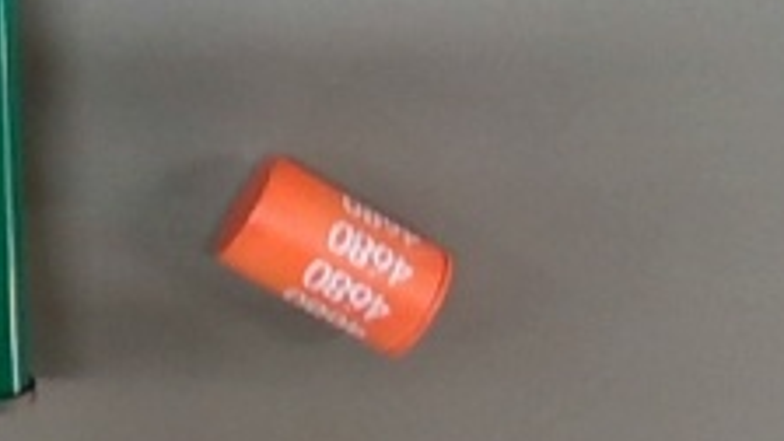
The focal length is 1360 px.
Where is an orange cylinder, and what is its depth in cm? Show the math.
Position in the image: (295, 232)
Opposite edges: (234, 200), (435, 314)
Size in pixels = √((435 - 234)² + (314 - 200)²) = 231 px
Real size ≈ 8.6 cm
Depth = focal length × real size / size in pixels = 1360 × 8.6 / 231 = 50.6 cm
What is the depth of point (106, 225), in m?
0.53
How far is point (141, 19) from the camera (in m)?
0.51
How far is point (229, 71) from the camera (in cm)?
51.5
